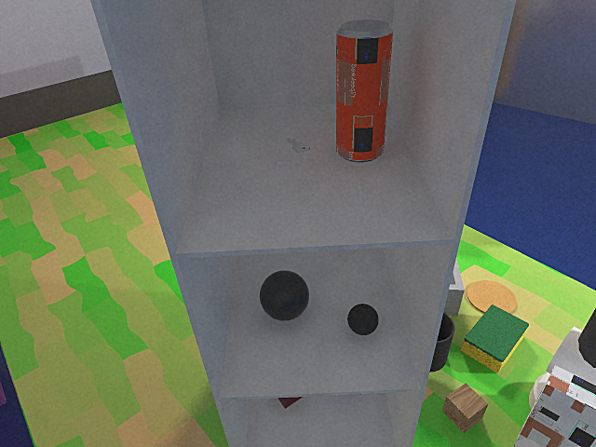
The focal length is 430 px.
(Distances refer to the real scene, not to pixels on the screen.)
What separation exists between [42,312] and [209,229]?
2.429ft

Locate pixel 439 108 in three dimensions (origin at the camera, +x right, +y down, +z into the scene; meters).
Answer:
(0.124, -0.101, 0.379)

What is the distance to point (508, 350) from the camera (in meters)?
0.749

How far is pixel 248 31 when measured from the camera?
54.0 cm

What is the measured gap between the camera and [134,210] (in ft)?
3.987

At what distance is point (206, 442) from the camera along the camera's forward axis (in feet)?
2.253

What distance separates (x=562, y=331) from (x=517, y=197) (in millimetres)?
1864

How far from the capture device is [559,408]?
562 millimetres

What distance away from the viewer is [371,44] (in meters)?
0.389

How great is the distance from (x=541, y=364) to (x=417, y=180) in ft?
1.786

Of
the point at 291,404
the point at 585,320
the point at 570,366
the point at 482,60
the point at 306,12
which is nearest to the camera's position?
the point at 482,60

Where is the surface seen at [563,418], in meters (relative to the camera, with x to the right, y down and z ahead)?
(0.350, 0.257, 0.566)

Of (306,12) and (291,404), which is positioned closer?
(306,12)

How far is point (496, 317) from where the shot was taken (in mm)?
808

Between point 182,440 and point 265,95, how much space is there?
55.4 centimetres

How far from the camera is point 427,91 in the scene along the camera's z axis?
409 millimetres

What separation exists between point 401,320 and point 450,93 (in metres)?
0.326

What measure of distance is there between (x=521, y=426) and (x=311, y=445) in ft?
1.094

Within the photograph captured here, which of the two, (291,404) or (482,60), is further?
(291,404)

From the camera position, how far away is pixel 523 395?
72.3 cm

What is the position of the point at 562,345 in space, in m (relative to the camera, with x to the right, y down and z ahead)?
(0.380, 0.176, 0.617)

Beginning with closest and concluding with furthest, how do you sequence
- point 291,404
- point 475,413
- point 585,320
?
point 475,413, point 291,404, point 585,320
